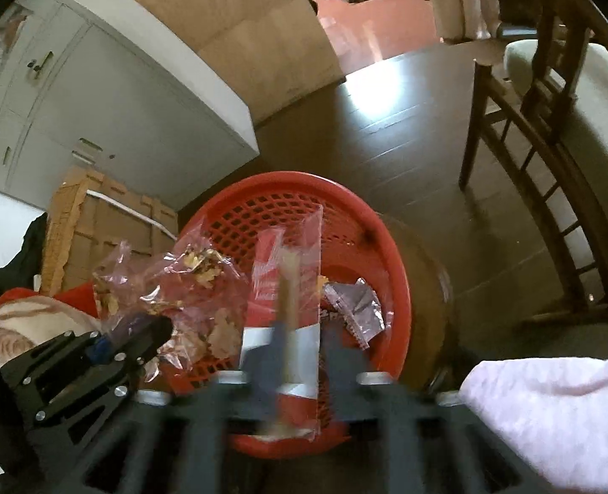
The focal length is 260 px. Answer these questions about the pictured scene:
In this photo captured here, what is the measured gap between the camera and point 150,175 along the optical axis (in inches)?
34.36

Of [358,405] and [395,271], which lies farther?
[395,271]

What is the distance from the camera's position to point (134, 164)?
78.9 cm

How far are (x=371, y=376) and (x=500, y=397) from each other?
0.342 ft

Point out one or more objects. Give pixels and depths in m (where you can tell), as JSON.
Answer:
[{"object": "red-and-white carton", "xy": [290, 287], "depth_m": 0.118}, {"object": "silver wrapper", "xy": [357, 302]}, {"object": "clear plastic bag", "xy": [192, 287]}, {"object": "red mesh basket", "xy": [391, 267]}]

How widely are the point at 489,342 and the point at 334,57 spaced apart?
4.261 ft

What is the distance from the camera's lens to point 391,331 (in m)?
0.132

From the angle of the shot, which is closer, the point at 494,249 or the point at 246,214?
the point at 246,214

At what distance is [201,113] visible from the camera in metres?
0.740

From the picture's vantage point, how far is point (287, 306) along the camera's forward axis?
0.113 meters

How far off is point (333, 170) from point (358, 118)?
275mm

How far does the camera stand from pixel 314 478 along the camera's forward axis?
493mm

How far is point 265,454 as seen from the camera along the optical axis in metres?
0.131

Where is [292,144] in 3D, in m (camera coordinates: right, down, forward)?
(-0.048, -0.420, 1.010)

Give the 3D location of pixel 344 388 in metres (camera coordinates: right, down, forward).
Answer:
(0.013, 0.045, 0.073)

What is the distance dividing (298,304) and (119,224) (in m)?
0.919

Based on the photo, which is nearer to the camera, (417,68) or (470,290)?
(470,290)

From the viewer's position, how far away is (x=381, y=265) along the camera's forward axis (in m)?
0.148
